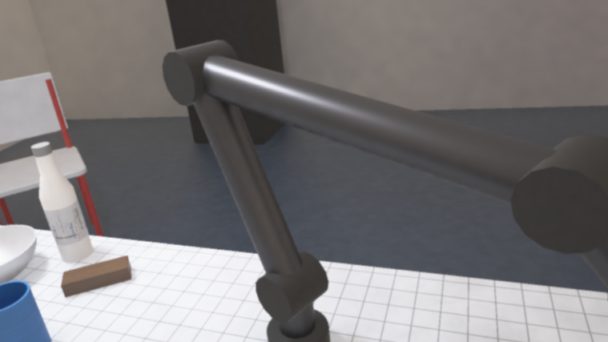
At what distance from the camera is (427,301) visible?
70.4 cm

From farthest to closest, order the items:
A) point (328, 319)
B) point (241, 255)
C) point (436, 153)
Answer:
point (241, 255), point (328, 319), point (436, 153)

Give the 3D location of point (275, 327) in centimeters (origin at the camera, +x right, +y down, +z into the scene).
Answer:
(-3.9, 20.9, 63.1)

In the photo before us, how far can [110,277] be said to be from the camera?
804mm

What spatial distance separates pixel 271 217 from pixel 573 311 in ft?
1.437

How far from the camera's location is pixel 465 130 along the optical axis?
38.1cm

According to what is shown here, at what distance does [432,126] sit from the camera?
0.391m

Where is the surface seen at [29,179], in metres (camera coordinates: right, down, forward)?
(-1.222, 0.039, 2.056)

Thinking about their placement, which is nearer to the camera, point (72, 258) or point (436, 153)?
point (436, 153)

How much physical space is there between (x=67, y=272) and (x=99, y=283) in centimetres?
6.4

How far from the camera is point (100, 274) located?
79.6cm

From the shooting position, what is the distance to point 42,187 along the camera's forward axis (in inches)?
32.79

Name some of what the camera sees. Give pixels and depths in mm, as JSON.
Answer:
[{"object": "mug", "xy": [13, 324], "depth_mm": 624}, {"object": "block", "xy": [96, 275], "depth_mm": 794}, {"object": "bottle", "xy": [62, 207], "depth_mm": 845}]

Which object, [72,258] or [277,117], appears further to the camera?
[72,258]

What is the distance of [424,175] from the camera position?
109.48 inches

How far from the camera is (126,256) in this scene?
84.0cm

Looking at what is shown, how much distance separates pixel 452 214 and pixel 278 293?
1.936m

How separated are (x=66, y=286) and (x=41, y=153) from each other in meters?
0.236
